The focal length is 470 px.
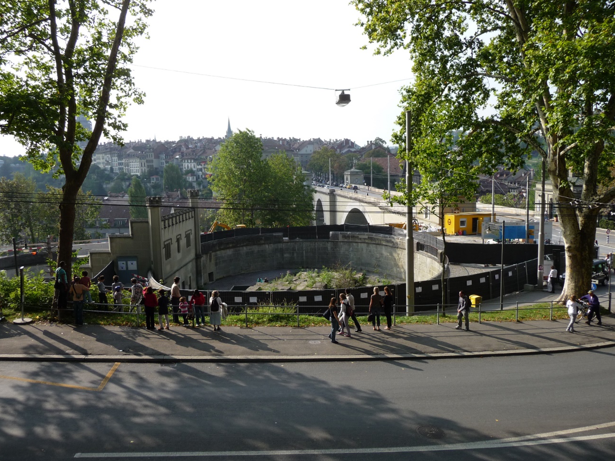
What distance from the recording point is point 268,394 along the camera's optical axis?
9.80 m

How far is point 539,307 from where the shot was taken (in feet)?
58.5

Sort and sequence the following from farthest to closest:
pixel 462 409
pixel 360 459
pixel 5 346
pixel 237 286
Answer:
pixel 237 286, pixel 5 346, pixel 462 409, pixel 360 459

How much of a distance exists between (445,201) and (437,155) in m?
1.78

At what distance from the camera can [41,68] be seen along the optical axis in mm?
13965

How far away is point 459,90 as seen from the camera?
755 inches

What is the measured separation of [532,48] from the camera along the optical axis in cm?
1618

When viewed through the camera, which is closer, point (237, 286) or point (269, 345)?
point (269, 345)

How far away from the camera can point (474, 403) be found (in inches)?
376

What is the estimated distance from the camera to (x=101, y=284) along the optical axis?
16.7 meters

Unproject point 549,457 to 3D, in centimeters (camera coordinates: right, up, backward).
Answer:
(391, -367, -760)

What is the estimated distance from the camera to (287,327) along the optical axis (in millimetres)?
14750

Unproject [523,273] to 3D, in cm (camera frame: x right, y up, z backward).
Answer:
(1165, -234, -2542)

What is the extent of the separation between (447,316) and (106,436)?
41.6 feet

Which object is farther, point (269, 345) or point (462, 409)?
point (269, 345)

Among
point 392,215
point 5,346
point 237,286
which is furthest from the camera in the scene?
point 392,215

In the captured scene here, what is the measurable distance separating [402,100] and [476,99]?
295 cm

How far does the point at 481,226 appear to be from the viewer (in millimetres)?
42741

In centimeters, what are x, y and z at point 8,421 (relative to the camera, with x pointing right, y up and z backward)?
(-526, -336, -828)

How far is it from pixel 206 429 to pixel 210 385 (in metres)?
1.94

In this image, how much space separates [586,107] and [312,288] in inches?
762

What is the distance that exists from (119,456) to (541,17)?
701 inches

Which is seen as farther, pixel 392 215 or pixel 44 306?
pixel 392 215
